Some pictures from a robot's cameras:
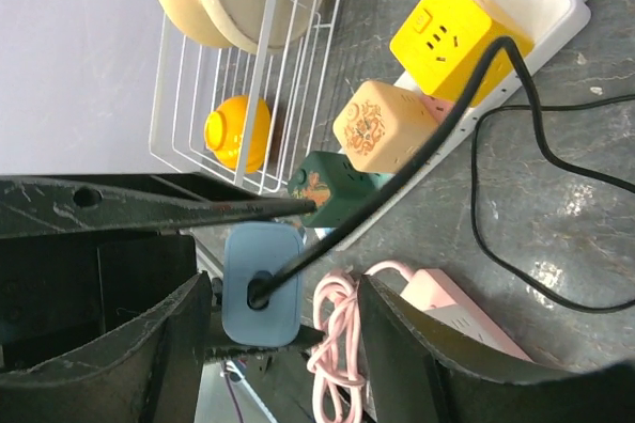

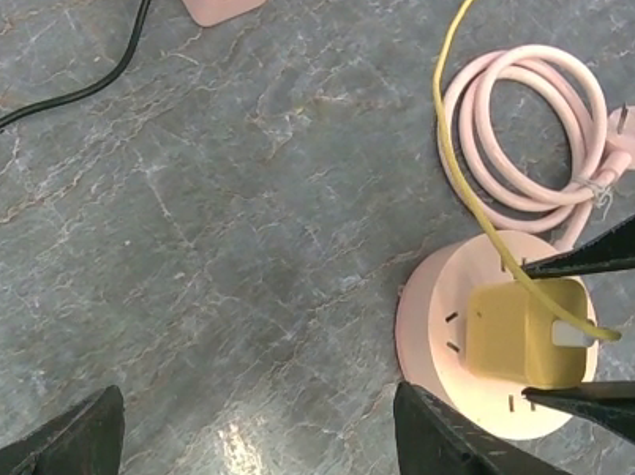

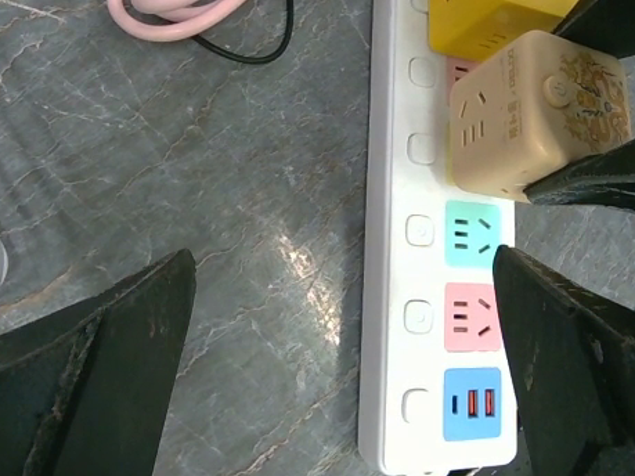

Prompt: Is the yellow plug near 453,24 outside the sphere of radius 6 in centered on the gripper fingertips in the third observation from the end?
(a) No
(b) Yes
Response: b

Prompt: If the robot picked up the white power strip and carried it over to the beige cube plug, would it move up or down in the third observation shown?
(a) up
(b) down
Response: a

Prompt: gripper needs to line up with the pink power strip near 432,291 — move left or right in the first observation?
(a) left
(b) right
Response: b

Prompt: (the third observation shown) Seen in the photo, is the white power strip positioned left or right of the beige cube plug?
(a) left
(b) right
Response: a

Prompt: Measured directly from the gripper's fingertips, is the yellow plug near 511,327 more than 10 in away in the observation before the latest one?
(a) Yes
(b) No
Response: b

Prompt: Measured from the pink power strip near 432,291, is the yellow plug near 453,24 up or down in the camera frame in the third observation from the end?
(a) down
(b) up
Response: b

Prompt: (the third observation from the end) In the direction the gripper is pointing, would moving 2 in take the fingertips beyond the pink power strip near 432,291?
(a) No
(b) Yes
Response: a

